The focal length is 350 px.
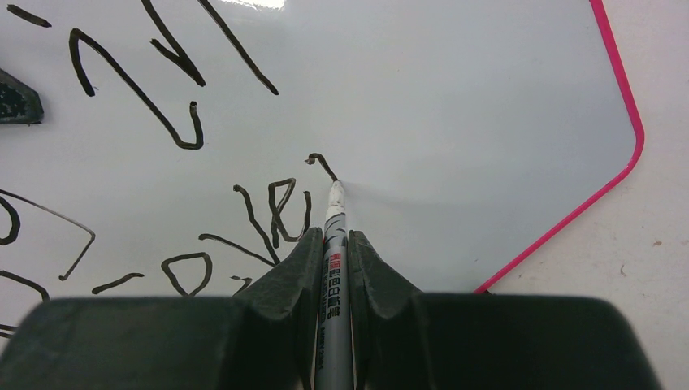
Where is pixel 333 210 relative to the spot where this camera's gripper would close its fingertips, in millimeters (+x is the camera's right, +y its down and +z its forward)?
(-1, -11, 9)

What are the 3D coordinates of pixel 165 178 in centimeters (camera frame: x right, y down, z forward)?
(-8.5, -0.8, 16.8)

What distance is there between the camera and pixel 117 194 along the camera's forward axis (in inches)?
6.54

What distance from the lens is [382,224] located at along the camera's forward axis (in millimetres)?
205

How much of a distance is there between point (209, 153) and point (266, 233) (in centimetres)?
5.2

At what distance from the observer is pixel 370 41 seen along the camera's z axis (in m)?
0.166

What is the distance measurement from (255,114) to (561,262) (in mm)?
235

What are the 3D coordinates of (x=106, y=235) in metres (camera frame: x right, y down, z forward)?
(-0.116, 0.020, 0.172)

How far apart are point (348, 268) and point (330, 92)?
0.097 meters

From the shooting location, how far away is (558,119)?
208 mm

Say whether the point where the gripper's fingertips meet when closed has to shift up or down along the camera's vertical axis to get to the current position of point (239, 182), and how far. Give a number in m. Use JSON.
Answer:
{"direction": "up", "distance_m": 0.024}

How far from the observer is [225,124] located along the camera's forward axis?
6.52 inches

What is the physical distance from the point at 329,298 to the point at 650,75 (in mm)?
308

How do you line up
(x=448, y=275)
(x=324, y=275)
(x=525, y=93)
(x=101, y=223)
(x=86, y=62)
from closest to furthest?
(x=324, y=275) < (x=86, y=62) < (x=101, y=223) < (x=525, y=93) < (x=448, y=275)

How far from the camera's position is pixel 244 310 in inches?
1.40

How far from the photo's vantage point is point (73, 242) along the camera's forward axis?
0.558 ft

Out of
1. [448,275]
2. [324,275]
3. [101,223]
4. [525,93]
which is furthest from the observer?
[448,275]

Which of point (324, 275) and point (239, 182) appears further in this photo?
point (239, 182)

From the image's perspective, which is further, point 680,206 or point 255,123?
point 680,206

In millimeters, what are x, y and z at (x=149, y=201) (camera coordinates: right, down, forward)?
(-94, 3, 171)

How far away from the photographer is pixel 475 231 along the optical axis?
22.3 centimetres

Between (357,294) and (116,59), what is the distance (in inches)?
5.53

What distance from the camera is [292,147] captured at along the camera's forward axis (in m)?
0.177

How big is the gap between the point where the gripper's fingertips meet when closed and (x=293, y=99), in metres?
0.069

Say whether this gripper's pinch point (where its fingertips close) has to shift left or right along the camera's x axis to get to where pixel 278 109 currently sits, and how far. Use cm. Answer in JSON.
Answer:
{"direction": "left", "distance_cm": 2.7}

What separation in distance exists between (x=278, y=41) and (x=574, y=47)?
0.162 metres
